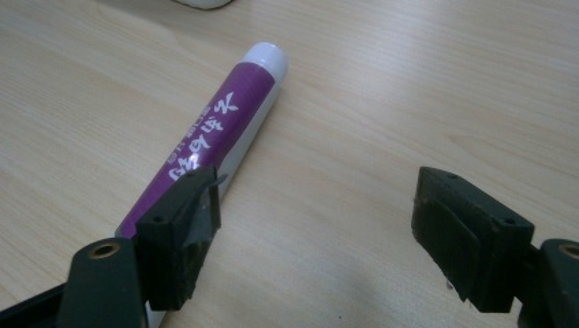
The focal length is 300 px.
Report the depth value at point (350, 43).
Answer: Around 23.4 centimetres.
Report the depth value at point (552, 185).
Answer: Around 16.4 centimetres.
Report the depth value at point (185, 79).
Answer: Around 20.2 centimetres.
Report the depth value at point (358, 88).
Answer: Around 20.4 centimetres.
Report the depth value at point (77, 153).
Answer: Around 16.4 centimetres.
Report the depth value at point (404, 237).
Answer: Around 14.4 centimetres.
